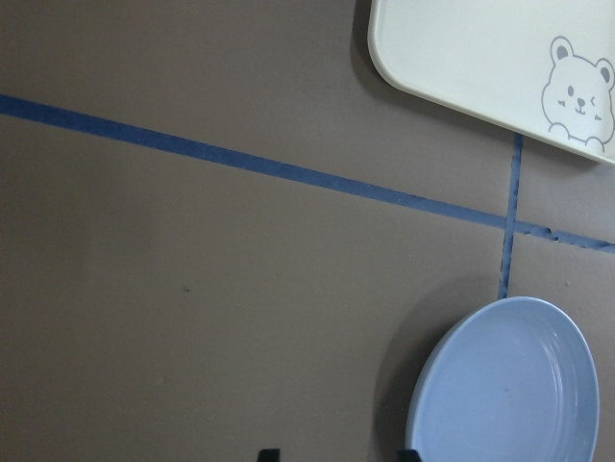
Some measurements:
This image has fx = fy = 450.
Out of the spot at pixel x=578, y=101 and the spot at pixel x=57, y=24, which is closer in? The spot at pixel x=57, y=24
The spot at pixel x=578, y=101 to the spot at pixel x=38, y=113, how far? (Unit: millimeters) 419 millimetres
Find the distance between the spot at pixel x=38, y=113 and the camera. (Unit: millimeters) 230 millimetres
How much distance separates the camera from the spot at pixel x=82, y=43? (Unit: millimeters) 238 millimetres
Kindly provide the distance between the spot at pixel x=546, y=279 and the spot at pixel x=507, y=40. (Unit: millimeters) 203 millimetres
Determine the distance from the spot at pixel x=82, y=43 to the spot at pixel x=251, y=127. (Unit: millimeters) 101 millimetres
